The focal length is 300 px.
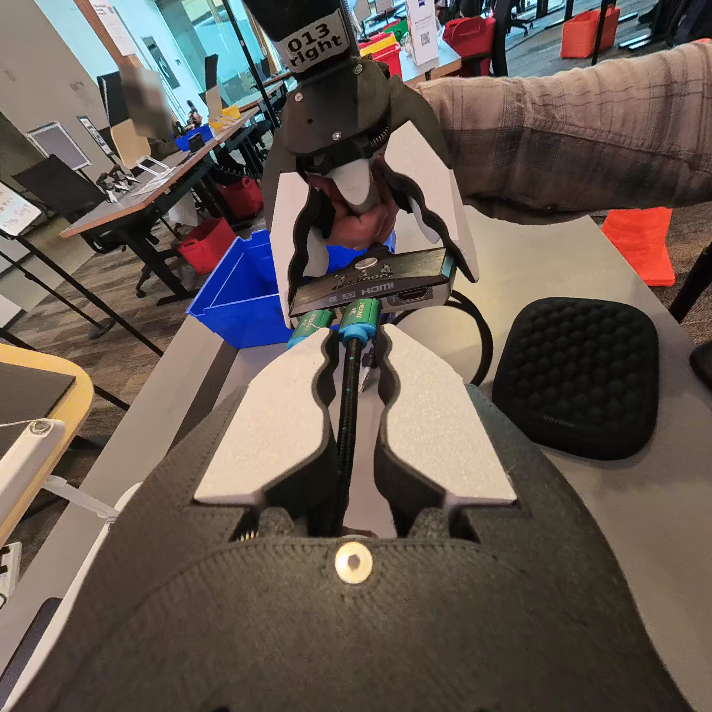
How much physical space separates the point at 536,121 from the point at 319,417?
29.0 cm

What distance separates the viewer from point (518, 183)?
26.1 centimetres

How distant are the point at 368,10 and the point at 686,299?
532.2 cm

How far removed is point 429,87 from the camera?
0.759ft

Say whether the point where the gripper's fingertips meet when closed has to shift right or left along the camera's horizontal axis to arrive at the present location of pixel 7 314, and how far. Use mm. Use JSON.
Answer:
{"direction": "left", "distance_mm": 3961}

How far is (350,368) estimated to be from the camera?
119 millimetres

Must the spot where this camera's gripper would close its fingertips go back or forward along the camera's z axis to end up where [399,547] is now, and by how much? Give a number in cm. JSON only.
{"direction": "back", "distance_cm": 9.2}

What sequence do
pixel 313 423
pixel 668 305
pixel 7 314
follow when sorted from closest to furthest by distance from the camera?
pixel 313 423
pixel 668 305
pixel 7 314

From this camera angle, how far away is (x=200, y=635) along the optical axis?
4.1 cm

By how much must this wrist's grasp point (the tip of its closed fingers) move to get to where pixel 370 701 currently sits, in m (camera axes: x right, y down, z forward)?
(0.001, 0.053, -0.106)

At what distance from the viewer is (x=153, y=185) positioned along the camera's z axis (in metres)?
2.01

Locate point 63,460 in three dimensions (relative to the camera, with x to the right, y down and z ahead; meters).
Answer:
(-1.597, 0.573, 1.633)

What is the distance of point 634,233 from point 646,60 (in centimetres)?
129.8

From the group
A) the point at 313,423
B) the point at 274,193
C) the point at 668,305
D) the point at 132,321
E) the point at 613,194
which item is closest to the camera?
the point at 313,423

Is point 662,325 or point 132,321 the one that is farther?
point 132,321

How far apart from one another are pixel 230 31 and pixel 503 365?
708.6cm

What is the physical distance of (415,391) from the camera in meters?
0.09

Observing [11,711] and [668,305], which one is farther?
[668,305]

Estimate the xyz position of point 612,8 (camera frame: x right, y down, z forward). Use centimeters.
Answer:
(246.6, -333.8, 286.8)

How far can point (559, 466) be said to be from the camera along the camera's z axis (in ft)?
0.85

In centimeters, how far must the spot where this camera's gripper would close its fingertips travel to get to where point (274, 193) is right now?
12.4

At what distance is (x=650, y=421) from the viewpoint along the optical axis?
0.24m

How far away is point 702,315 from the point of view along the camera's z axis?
1.04 meters

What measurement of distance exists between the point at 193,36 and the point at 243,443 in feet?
24.62

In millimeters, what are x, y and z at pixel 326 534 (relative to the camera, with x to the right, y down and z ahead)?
(-9, 52, 88)

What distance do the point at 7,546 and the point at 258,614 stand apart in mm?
1713

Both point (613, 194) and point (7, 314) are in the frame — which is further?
point (7, 314)
